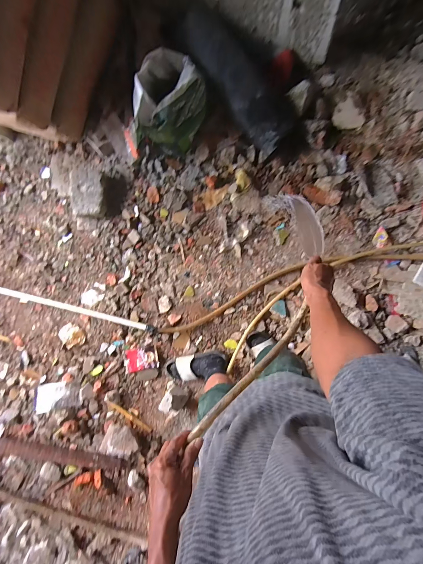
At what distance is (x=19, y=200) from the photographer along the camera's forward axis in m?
1.382

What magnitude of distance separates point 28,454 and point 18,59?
162.2 centimetres

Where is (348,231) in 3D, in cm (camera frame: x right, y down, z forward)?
(59.4, -22.0, 119.7)

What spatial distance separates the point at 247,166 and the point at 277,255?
1.403 ft

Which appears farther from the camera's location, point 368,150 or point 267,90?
point 368,150

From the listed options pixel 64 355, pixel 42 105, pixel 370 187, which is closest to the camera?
pixel 42 105

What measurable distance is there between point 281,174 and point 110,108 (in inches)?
31.27

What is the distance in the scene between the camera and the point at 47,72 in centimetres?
100.5

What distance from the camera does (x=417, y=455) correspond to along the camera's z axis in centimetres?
16.7

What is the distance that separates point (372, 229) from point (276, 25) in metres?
0.888

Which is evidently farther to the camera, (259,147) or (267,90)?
(259,147)

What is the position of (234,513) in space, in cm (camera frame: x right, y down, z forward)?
(2.3, 23.5, 28.0)

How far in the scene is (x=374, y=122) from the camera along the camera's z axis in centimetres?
117.1

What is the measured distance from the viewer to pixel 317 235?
67.7 centimetres

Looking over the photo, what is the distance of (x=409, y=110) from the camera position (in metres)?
1.151

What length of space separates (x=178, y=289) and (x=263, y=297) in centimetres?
38.5

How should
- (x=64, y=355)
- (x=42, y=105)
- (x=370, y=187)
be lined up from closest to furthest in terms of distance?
(x=42, y=105) < (x=370, y=187) < (x=64, y=355)

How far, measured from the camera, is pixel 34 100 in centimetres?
100.5

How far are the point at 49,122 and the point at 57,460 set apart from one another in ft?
4.812

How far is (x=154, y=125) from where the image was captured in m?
1.076

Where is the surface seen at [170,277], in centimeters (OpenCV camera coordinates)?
(-18.7, -2.2, 126.7)

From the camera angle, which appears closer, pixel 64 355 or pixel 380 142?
pixel 380 142

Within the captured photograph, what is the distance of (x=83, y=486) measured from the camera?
1271 mm
